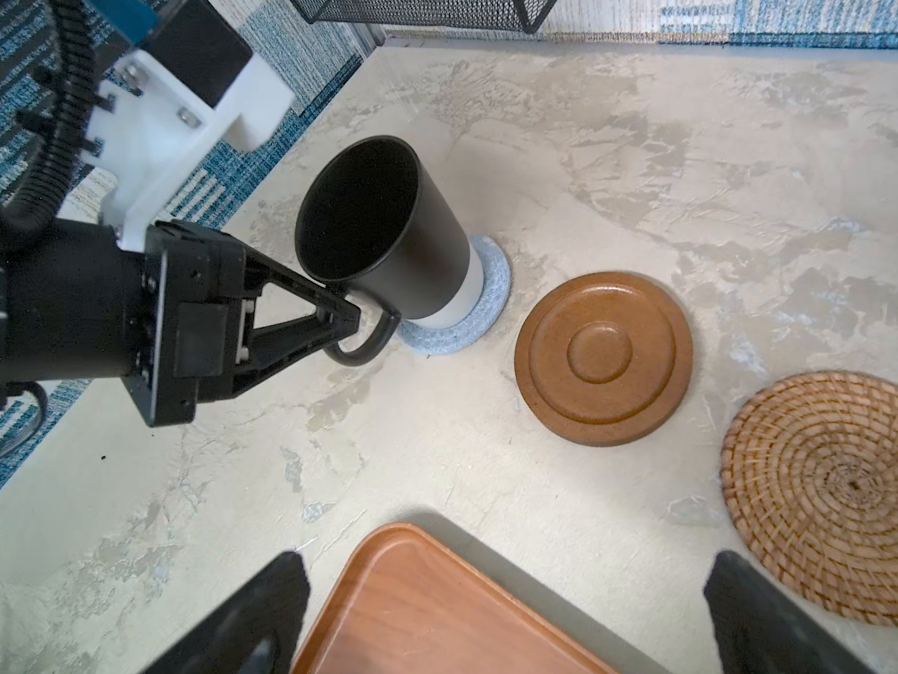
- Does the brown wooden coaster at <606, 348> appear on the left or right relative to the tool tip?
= right
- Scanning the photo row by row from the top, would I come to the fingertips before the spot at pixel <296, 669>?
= yes
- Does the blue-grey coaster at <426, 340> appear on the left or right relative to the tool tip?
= left
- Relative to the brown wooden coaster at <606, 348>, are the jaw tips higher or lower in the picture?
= lower
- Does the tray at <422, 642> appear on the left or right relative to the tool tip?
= left
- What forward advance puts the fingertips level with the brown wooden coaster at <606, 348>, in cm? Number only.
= 17.1
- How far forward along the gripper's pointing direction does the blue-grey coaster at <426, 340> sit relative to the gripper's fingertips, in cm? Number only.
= 21.8
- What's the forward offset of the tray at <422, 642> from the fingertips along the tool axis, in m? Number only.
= 0.073
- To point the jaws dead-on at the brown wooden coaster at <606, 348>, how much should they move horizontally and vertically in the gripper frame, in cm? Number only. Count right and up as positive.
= 6.5, -3.2
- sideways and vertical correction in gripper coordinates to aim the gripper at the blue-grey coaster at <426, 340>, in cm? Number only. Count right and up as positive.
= -5.7, -5.0
